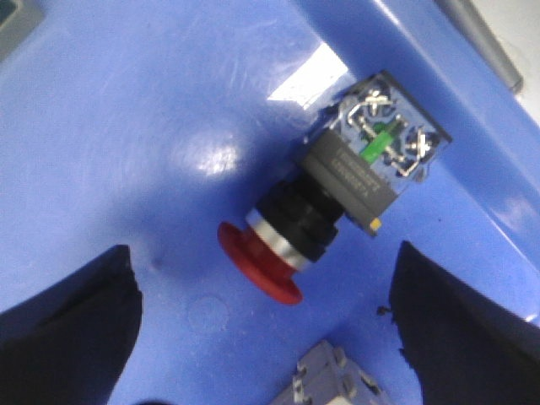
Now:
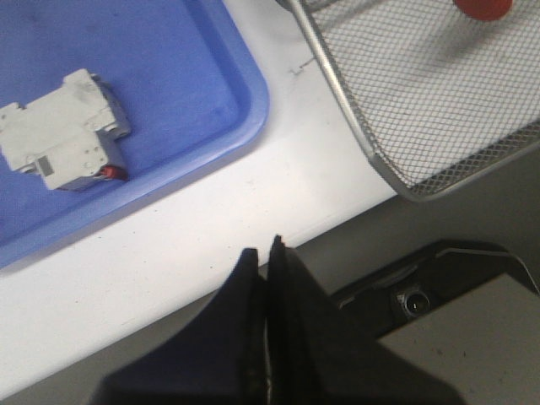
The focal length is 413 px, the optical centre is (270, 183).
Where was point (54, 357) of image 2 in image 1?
out of view
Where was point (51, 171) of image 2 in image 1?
out of view
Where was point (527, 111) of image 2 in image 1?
out of view
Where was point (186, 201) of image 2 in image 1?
out of view
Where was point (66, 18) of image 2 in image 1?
[205, 242]
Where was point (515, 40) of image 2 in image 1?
out of view
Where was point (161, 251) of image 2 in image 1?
out of view
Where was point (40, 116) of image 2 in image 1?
out of view
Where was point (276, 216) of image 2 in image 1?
out of view
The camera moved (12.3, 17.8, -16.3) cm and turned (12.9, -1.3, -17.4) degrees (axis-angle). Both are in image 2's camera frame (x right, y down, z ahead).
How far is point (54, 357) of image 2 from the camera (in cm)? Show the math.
Same point in image 1: out of view, so can't triangulate
Depth ≈ 29.5 cm
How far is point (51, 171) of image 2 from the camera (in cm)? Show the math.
Same point in image 1: out of view, so can't triangulate
Depth ≈ 27.3 cm
